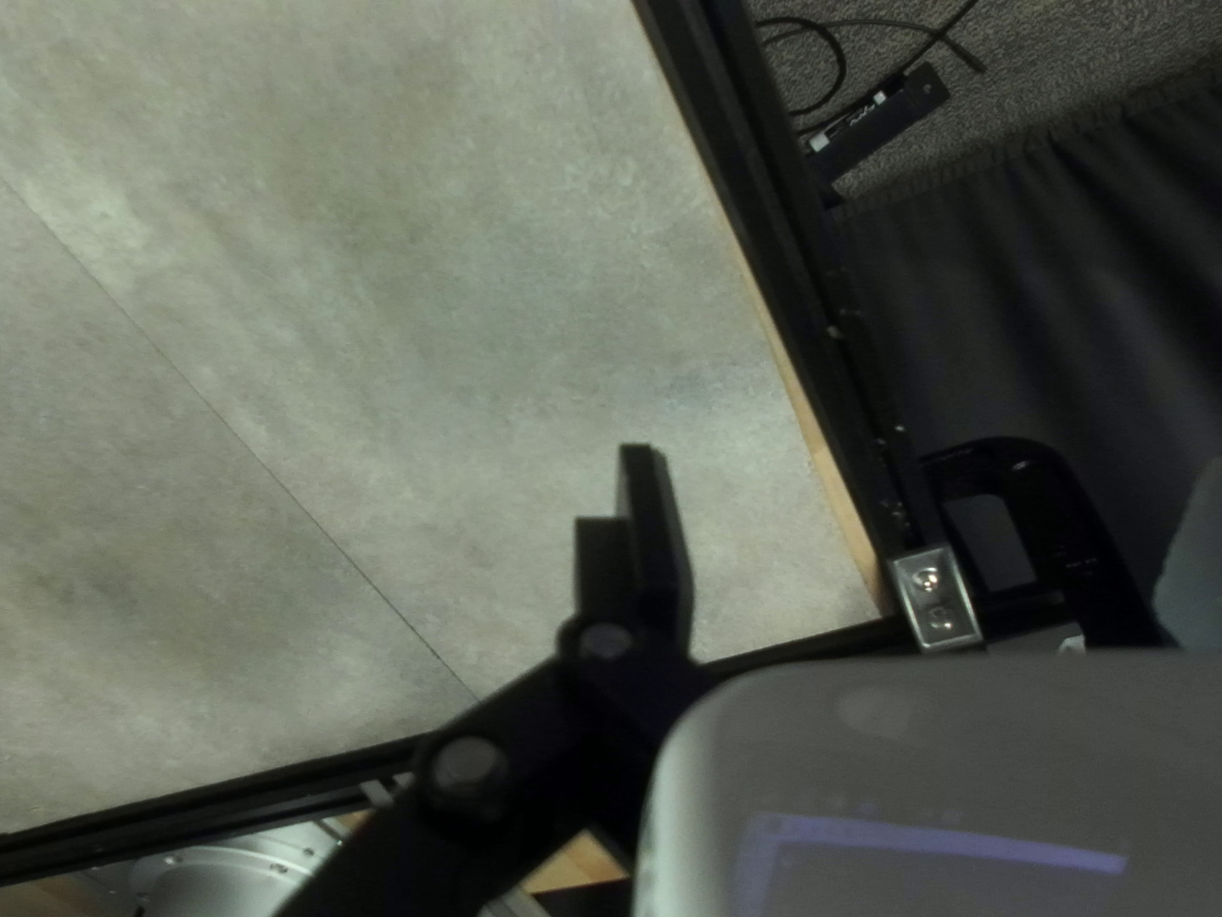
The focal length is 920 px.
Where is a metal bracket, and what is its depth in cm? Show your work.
Pixel: (933, 597)
Endpoints: (904, 612), (966, 591)
Apparent size = sqrt((966 - 904)^2 + (612 - 591)^2) = 65 px
Actual size ≈ 2.0 cm
Distance from the camera = focal length * actual size / apparent size = 920 * 2.0 / 65 = 28.3 cm
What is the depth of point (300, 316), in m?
0.26
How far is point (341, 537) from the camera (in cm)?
31.6
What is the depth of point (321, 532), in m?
0.32
